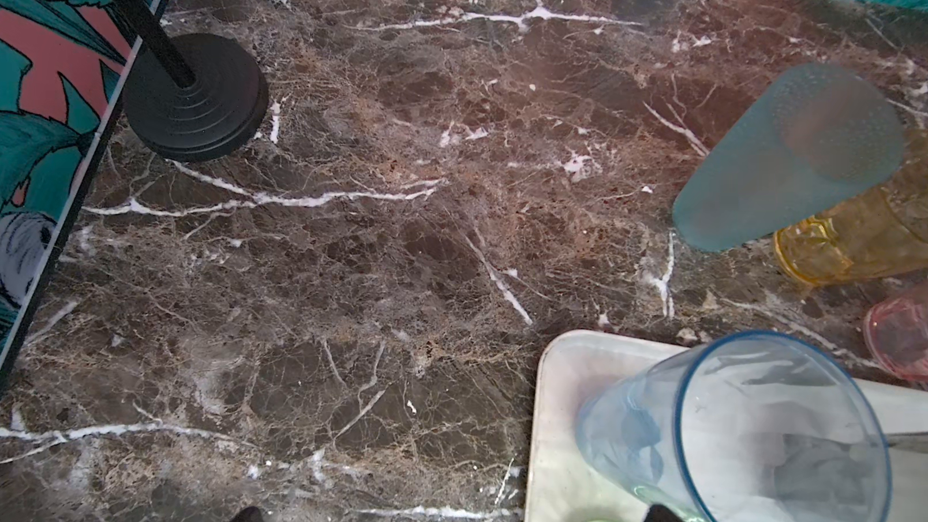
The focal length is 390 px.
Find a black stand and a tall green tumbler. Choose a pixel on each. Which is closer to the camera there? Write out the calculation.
Black stand: at (197, 89), depth ≈ 31.7 cm
Tall green tumbler: at (813, 144), depth ≈ 21.8 cm
Compare the depths: 21.8 < 31.7
Answer: tall green tumbler
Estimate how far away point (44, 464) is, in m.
0.26
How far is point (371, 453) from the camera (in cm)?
27.2
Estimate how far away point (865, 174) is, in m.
0.21
